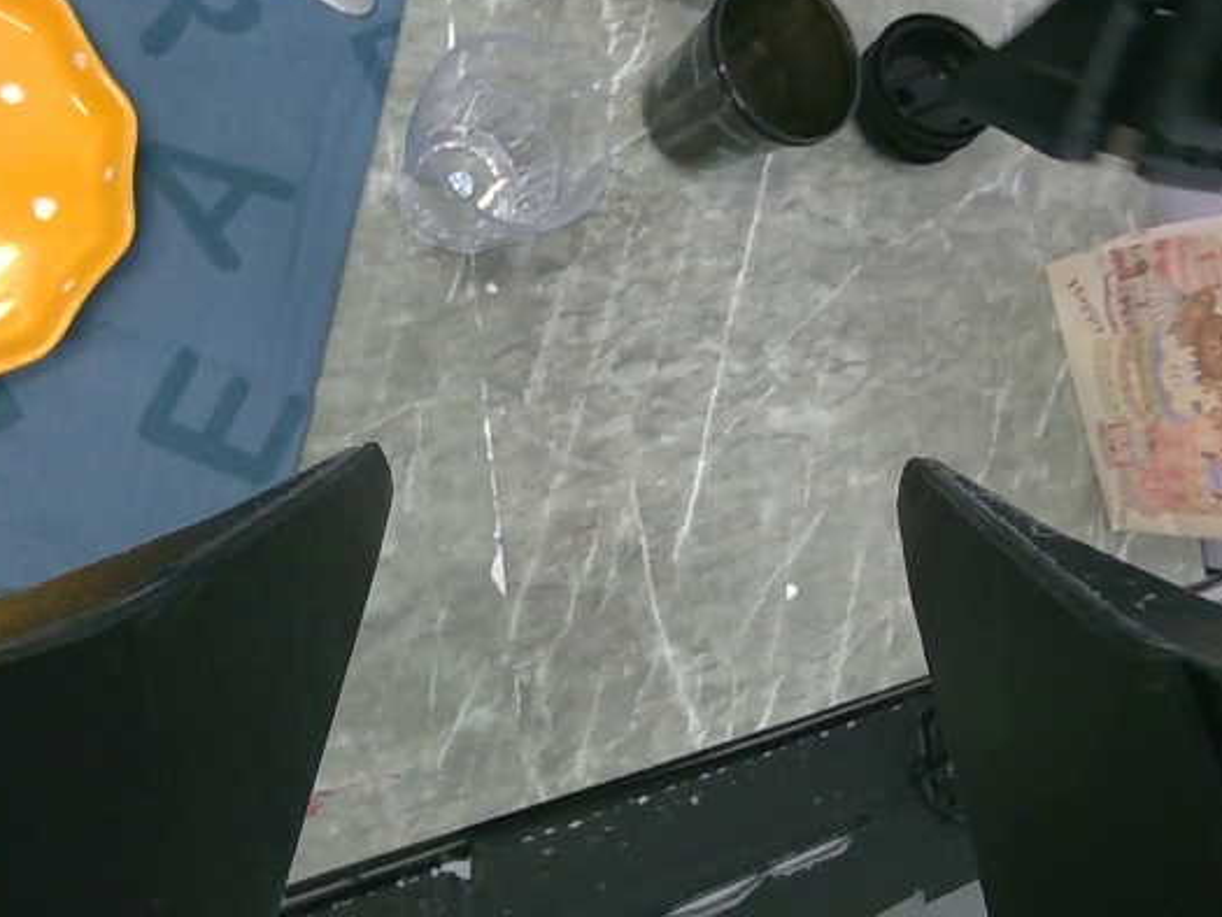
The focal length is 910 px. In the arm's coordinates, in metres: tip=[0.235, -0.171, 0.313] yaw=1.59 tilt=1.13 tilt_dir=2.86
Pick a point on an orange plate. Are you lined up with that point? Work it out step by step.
Orange plate: pixel (36, 124)
Where the gripper would land if it went straight down: (302, 490)
Gap right in the picture ~ -0.112 m
Gap up in the picture ~ 0.140 m
Picture right, in the arm's axes = (cos(yaw), sin(yaw)) = (cos(1.59), sin(1.59)) = (-0.019, 1.000)
Picture up, in the arm's axes = (-sin(yaw), cos(yaw)) = (-1.000, -0.019)
Move = gap right * picture right + gap up * picture up = -0.112 * (-0.019, 1.000) + 0.140 * (-1.000, -0.019) = (-0.138, -0.115) m
New position = tip + move = (0.235, -0.171) + (-0.138, -0.115) = (0.097, -0.286) m
Length of the move = sqrt((-0.138)**2 + (-0.115)**2) = 0.180 m
Lined up (within 0.02 m)? 0.180 >= 0.02, so no
